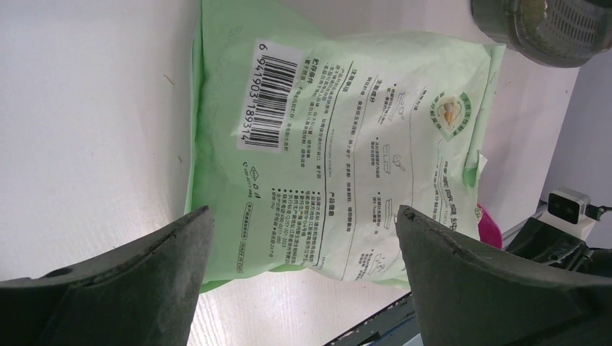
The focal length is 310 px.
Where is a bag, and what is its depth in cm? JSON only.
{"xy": [338, 122], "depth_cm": 23.3}
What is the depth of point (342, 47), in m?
0.206
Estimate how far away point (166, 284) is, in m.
0.099
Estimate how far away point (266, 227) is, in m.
0.228
